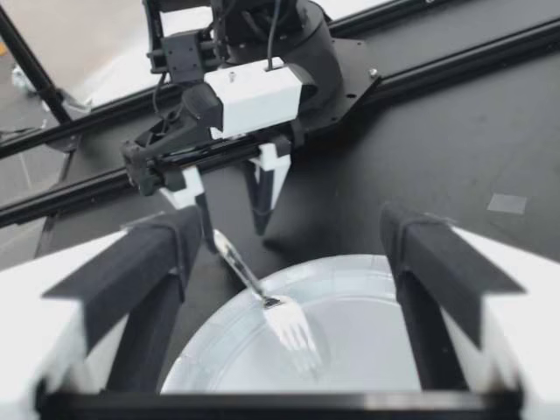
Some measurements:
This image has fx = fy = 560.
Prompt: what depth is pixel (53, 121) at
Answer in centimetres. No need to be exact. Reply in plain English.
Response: Close to 80 centimeters.

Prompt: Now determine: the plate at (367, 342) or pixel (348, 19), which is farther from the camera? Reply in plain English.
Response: Pixel (348, 19).

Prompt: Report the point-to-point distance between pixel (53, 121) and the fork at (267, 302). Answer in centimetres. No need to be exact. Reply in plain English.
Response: About 53 centimeters.

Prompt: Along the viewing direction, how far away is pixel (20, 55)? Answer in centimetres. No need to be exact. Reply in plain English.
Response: The depth is 73 centimeters.

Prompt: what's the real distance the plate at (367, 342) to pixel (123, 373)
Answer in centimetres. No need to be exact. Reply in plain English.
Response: Approximately 32 centimeters.

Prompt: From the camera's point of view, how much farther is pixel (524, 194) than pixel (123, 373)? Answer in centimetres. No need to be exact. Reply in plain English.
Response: The gap is 36 centimeters.

